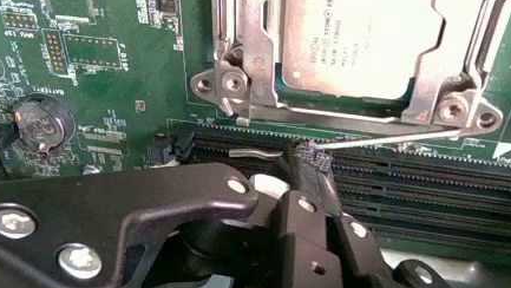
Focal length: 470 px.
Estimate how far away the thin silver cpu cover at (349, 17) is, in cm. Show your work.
True size ≈ 4.3 cm
Opposite edges: (285, 13), (440, 23)
Size in the image = √((440 - 285)² + (23 - 13)²) = 155 px
Distance from the camera = focal length · true size / size in the image = 470 · 4.3 / 155 = 13.0 cm
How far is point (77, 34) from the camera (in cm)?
16.0
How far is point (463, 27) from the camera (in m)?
0.128
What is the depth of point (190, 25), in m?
0.149
